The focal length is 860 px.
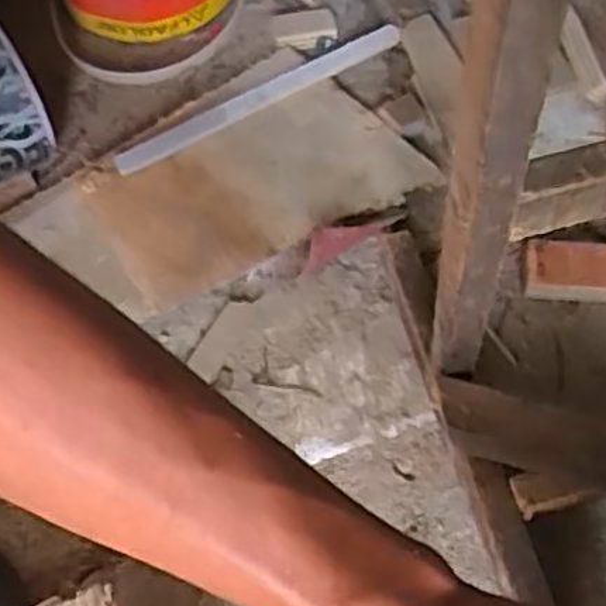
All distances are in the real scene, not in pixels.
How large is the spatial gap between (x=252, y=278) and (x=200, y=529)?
0.307 m

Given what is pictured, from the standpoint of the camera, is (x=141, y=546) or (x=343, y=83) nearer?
(x=141, y=546)

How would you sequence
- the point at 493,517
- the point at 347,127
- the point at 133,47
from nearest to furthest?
the point at 493,517, the point at 347,127, the point at 133,47

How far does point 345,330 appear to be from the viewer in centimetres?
54.5

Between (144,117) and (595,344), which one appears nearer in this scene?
(595,344)

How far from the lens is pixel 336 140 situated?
60.7 centimetres

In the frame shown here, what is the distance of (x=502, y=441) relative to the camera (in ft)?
1.450

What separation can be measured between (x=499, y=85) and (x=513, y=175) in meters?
0.047

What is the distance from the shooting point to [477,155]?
30.8 centimetres

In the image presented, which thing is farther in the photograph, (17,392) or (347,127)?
(347,127)

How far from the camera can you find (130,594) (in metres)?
0.464

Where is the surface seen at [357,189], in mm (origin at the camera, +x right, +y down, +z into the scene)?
(37, -77, 582)

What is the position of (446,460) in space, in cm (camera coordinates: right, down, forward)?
(8.3, 9.1, 49.6)

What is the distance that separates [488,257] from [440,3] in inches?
13.57

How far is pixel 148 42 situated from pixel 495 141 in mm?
463

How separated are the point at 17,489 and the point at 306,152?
1.254ft

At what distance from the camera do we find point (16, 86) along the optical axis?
553mm

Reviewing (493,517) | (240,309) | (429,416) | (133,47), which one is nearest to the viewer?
(493,517)

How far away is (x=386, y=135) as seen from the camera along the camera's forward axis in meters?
0.612

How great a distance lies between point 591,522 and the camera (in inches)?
18.37

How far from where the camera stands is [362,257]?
0.572 meters

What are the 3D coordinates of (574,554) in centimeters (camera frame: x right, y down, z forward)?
(14.8, 13.7, 46.2)

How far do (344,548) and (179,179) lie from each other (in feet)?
1.205
